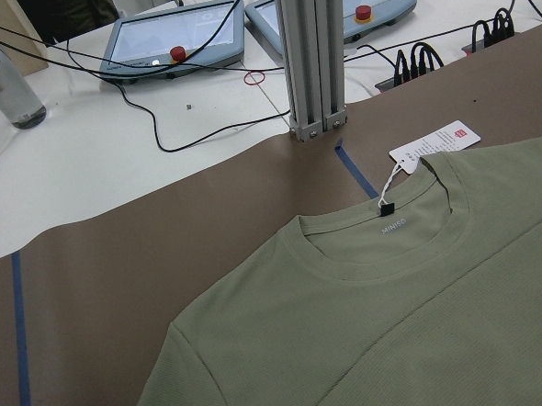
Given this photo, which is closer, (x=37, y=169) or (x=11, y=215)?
(x=11, y=215)

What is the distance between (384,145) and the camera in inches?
20.19

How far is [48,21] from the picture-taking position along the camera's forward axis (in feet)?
3.899

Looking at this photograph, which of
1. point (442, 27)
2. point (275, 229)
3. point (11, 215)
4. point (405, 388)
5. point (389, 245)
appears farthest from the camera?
point (442, 27)

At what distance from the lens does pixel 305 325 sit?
0.391 metres

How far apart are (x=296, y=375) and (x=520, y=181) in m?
0.310

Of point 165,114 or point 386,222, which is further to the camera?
point 165,114

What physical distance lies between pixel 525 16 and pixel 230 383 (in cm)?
83.7

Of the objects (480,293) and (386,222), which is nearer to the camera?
(480,293)

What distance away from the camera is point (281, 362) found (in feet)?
1.229

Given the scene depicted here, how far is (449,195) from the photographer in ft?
1.487

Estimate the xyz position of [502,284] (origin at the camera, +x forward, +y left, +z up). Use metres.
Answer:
(0.386, -0.210, -0.074)

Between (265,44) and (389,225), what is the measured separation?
56.8 cm

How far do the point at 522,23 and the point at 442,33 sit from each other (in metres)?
0.144

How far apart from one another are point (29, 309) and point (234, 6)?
723 mm

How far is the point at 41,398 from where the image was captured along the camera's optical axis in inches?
15.29

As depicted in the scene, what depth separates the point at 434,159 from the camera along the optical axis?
0.479 meters

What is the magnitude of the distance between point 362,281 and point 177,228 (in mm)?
214

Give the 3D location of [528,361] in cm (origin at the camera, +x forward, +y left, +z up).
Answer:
(34.4, -20.9, -12.9)

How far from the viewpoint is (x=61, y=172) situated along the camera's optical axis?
732 millimetres

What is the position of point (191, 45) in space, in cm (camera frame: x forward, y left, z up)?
(86.0, 16.1, 31.8)

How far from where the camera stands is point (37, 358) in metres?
0.413

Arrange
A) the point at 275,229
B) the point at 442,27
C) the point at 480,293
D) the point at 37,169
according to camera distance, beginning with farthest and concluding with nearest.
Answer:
the point at 442,27 > the point at 37,169 > the point at 275,229 > the point at 480,293
